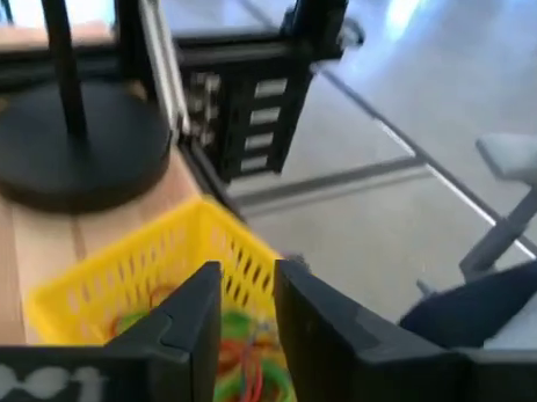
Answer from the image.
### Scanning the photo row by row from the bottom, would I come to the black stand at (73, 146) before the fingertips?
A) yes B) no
B

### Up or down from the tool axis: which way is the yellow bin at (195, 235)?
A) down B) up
A

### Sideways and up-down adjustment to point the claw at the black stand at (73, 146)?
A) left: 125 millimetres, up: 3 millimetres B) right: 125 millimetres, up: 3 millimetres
A

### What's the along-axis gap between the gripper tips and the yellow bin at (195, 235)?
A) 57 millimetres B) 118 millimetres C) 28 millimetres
B

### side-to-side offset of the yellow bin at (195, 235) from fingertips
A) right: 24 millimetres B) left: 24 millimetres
B

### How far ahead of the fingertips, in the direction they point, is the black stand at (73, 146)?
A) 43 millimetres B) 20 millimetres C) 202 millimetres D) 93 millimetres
C

